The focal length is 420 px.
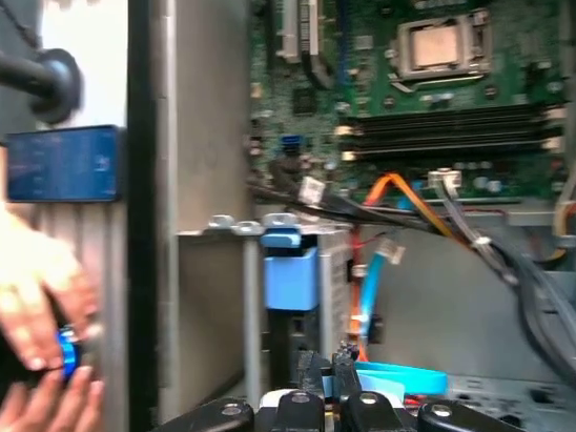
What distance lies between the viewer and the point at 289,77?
357mm

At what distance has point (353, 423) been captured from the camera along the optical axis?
10.2cm

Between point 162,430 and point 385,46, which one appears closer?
point 162,430

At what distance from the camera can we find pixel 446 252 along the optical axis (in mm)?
333

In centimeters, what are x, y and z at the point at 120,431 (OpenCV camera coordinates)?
(-17.3, 22.3, 43.6)

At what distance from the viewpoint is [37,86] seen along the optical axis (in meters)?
0.436

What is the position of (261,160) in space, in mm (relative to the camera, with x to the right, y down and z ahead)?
(-23, -49, 363)

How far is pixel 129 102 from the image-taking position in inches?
8.67

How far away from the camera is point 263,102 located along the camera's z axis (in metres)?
0.364

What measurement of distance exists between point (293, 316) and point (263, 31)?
264mm

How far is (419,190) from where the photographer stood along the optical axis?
304mm

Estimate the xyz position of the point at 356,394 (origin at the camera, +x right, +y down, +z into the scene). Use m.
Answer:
(0.019, 0.050, 0.116)

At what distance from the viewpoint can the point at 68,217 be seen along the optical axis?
46.0 centimetres

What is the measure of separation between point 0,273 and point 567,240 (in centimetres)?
49.4

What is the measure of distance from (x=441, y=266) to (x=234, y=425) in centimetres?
27.1

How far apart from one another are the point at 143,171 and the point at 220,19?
0.557 feet

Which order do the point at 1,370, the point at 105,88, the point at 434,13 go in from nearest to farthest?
the point at 434,13
the point at 105,88
the point at 1,370

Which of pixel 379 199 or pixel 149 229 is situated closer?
pixel 149 229

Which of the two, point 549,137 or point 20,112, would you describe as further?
point 20,112

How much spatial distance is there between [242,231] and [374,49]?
20.8cm

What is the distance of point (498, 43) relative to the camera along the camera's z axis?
30.3cm

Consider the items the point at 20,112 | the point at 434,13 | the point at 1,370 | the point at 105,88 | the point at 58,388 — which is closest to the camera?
the point at 434,13

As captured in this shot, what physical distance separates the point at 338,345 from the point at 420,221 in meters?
0.099
